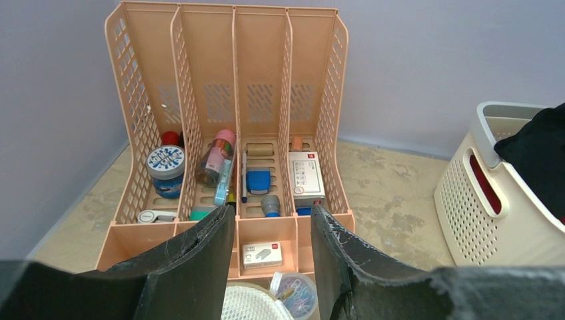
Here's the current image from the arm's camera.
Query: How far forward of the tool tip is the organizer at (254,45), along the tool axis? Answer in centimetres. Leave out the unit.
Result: 37.6
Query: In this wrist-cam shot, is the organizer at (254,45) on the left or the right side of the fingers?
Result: left
